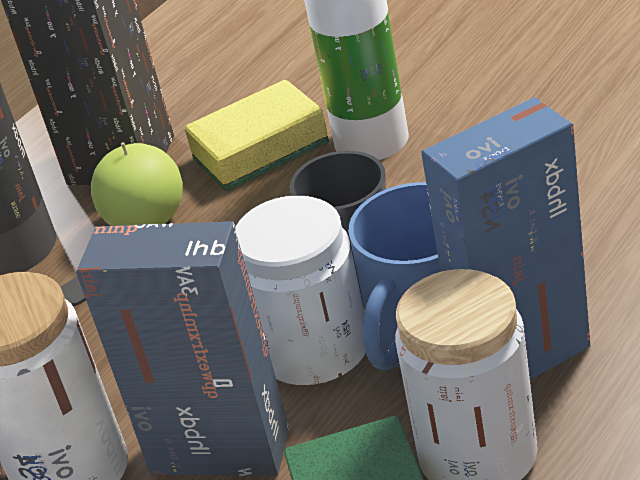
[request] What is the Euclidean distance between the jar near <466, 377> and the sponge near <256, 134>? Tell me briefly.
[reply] 15.8 in or so.
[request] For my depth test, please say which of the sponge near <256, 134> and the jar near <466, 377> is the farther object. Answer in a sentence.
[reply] The sponge is farther.
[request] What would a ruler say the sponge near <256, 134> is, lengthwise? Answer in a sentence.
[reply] I'd say 4.2 in.
